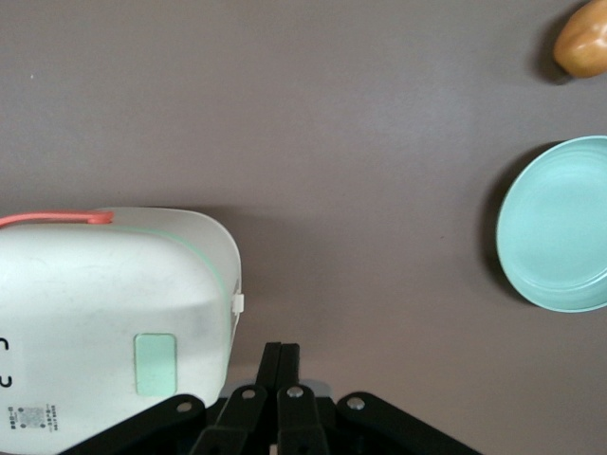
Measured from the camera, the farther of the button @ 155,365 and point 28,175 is point 28,175.
